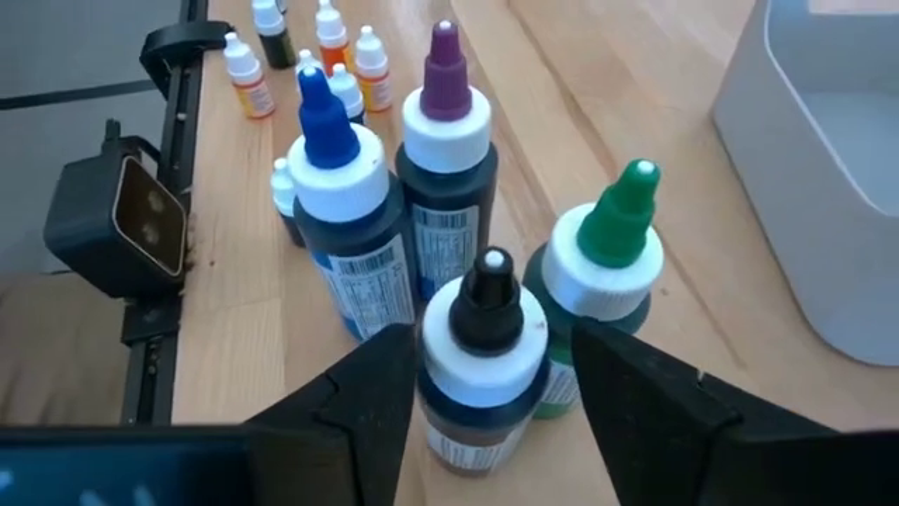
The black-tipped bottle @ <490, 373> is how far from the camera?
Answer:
0.092 metres
